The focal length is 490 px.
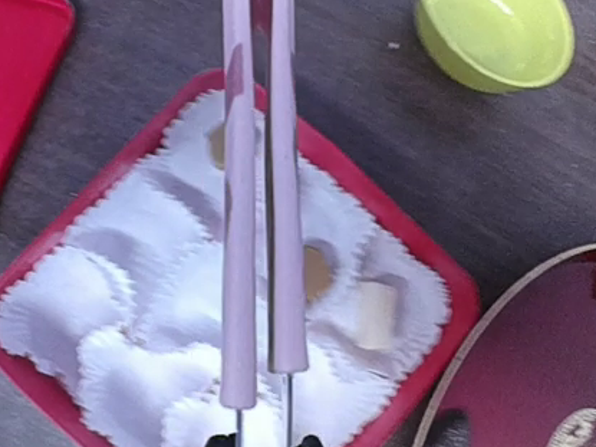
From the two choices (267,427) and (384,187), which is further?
(384,187)

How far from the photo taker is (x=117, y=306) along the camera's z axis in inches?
9.21

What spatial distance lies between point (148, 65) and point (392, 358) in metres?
0.221

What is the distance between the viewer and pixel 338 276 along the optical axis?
0.839 feet

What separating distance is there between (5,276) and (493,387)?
290mm

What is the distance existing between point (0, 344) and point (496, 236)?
0.295 metres

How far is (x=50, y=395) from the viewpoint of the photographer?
0.210 meters

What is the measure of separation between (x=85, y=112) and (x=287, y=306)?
0.230m

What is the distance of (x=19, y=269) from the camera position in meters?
0.221

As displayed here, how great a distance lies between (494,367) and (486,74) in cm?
17.7

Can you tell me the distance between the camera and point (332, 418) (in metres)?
0.237

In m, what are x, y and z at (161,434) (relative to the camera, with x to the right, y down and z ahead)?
(-0.067, 0.108, 0.225)

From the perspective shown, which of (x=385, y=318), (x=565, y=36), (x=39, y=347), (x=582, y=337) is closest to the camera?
(x=39, y=347)

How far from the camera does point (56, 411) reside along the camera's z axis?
20.5 centimetres

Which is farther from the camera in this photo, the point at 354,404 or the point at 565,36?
the point at 565,36

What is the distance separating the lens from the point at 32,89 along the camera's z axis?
0.260 meters

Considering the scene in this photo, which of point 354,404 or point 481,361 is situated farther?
point 481,361

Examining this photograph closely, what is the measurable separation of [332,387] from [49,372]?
0.144m

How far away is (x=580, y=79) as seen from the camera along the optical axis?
1.094 ft

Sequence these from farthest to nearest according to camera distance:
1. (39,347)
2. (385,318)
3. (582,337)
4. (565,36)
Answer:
(582,337) → (565,36) → (385,318) → (39,347)

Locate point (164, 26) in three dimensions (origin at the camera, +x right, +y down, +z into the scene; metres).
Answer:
(-0.083, -0.124, 0.282)

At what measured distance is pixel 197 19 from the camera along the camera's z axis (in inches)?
11.27

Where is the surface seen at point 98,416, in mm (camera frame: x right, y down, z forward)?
(-98, 98, 217)
